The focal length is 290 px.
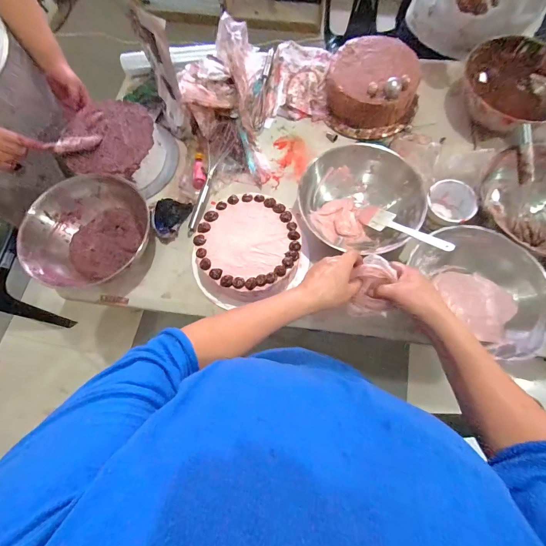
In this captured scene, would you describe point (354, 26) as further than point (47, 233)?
Yes

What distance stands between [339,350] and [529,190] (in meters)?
0.495

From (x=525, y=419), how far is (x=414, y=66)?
0.714 meters

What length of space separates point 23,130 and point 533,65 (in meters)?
1.225

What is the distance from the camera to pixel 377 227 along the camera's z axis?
1.958 ft

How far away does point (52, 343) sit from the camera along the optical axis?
1.355 m

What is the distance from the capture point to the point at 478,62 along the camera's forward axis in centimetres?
67.5

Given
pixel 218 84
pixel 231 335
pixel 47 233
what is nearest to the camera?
pixel 231 335

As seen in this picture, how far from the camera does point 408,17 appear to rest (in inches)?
32.45

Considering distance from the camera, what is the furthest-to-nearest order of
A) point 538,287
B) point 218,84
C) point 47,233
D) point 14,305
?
point 14,305, point 218,84, point 47,233, point 538,287

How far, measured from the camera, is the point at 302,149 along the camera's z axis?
709 millimetres

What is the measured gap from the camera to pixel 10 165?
0.638 metres

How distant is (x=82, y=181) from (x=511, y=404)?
78.7 centimetres

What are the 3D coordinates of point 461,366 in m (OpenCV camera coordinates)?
(0.223, 0.111, 0.344)

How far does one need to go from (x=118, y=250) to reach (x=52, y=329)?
41.26 inches

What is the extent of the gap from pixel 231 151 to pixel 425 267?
493 millimetres

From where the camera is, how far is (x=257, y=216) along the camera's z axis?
56.6cm

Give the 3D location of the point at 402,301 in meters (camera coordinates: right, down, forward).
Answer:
(0.174, 0.038, 0.389)

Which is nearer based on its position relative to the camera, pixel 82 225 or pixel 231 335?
pixel 231 335

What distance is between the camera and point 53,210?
0.593m

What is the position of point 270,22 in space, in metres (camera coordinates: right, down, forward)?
(-0.018, -1.555, 1.807)

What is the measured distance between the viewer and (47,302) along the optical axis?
1.284 metres
